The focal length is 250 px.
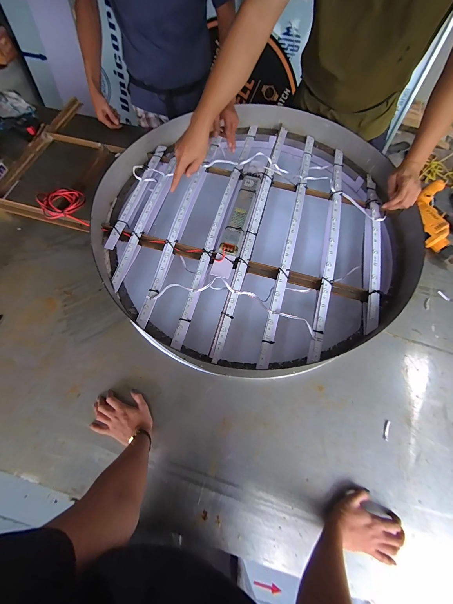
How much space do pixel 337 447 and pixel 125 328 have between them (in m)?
0.619

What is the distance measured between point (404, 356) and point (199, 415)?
59.0 centimetres

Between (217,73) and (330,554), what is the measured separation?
1032 millimetres

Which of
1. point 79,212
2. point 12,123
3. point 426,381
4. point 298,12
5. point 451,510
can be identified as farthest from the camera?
point 298,12

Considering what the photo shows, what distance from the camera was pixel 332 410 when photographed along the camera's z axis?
24.63 inches

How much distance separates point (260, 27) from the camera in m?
0.598

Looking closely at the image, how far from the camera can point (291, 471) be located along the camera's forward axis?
0.586 metres

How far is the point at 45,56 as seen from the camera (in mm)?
1751

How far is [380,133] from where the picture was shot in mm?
909

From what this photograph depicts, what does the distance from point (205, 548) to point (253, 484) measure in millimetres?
154

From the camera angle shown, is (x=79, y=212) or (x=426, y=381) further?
(x=79, y=212)

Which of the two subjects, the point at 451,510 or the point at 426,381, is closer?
the point at 451,510

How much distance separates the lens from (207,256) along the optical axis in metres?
0.683

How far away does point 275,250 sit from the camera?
2.696 ft

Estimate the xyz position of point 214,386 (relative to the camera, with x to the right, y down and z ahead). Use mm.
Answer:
(-31, 221, 652)

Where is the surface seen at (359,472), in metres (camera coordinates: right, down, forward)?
(0.309, 0.397, 0.582)

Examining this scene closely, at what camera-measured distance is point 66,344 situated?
700mm

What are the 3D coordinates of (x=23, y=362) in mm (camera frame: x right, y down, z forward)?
(-561, 167, 691)

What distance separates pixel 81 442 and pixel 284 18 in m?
2.055

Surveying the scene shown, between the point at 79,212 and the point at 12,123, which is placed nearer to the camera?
the point at 79,212

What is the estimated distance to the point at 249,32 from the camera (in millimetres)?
594

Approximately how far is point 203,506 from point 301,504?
0.720 feet

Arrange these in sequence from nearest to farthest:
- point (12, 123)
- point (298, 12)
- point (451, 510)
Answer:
point (451, 510) < point (12, 123) < point (298, 12)
